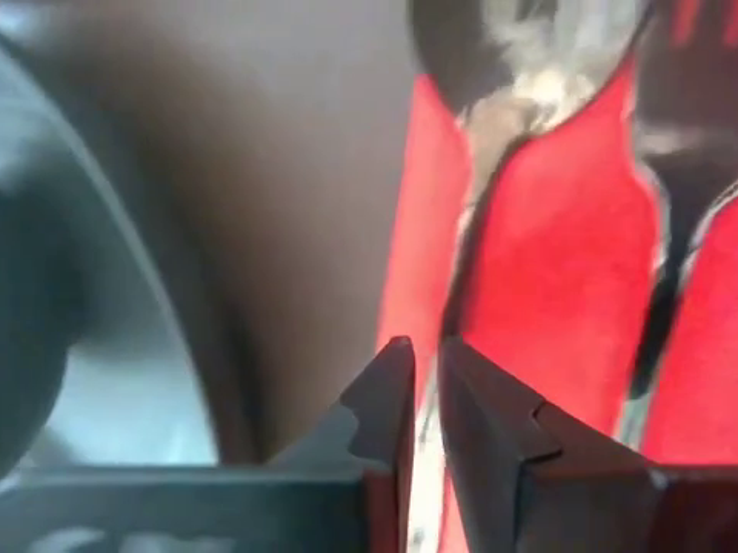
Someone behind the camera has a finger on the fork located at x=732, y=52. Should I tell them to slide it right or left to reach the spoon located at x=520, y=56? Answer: left
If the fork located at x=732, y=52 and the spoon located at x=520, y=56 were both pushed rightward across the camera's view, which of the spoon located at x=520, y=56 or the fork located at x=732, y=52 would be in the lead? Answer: the fork
